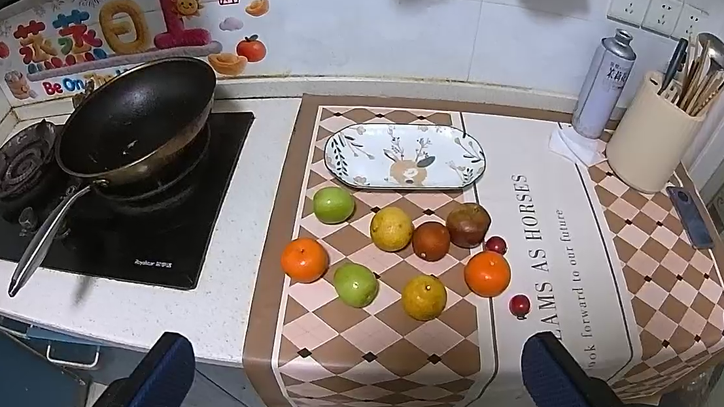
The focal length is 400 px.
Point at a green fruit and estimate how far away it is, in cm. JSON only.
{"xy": [333, 206], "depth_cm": 58.7}
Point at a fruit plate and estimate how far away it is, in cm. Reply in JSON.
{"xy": [362, 155], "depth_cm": 69.4}
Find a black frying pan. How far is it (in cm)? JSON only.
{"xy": [137, 123], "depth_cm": 67.5}
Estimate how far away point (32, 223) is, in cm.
57.7
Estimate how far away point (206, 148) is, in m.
0.648
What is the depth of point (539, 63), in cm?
71.8
